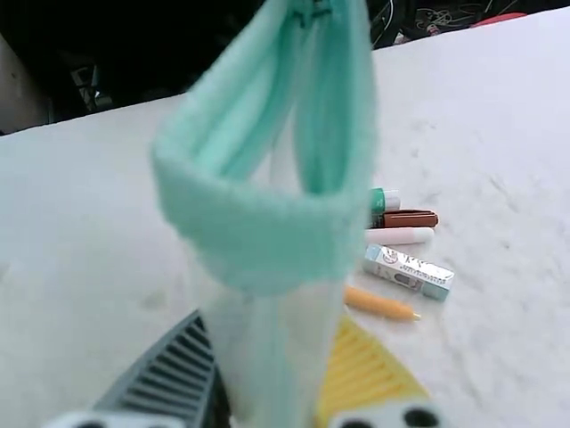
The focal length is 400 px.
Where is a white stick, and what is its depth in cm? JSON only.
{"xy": [399, 235], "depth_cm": 31.1}
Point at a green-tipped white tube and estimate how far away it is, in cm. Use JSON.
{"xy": [386, 199], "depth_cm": 32.6}
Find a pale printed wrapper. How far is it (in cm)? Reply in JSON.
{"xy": [408, 271], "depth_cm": 27.3}
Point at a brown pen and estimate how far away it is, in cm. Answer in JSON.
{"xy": [406, 219], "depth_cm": 31.6}
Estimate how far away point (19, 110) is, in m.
1.244
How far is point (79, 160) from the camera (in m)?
0.403
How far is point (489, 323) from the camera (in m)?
0.259
